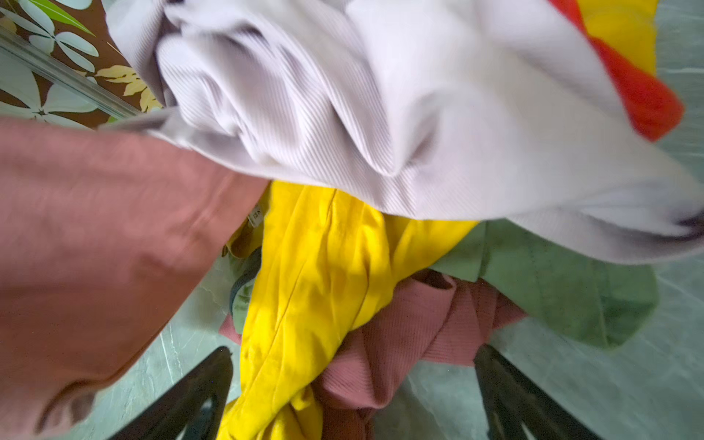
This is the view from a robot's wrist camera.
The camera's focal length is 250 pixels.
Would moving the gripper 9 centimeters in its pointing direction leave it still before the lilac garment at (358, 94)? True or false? False
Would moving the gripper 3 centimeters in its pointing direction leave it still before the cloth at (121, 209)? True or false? True
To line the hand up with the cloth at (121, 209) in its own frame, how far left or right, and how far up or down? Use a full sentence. The in-plane displacement from the gripper axis to the cloth at (121, 209) amounts to 4.6 inches left and 1.3 inches up.
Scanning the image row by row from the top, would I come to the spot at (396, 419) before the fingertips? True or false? False.
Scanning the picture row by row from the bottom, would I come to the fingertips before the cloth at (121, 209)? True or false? True.
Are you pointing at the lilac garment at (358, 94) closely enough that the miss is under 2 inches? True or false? False
